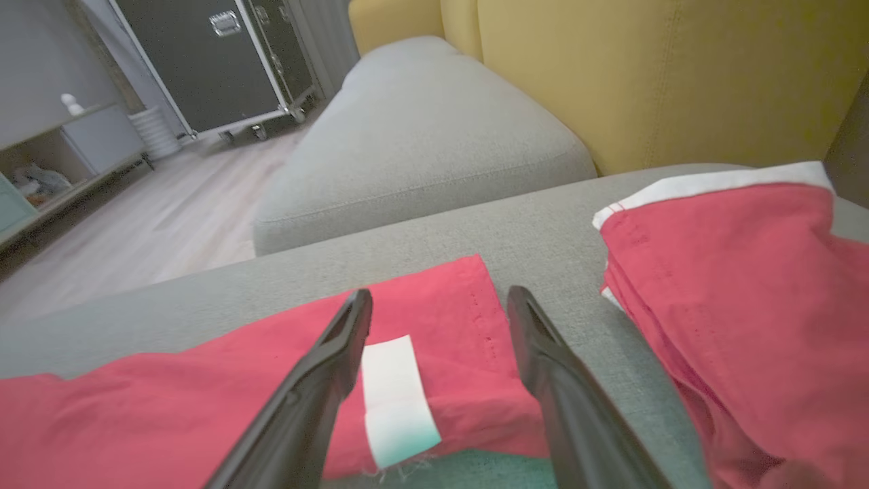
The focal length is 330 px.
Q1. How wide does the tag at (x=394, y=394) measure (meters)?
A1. About 0.026 meters.

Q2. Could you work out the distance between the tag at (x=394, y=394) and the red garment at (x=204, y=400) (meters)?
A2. The distance is about 0.109 meters.

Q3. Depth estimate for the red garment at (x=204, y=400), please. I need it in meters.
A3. Depth: 0.174 meters.

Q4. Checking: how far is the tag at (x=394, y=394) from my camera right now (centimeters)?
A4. About 14.6 centimeters.

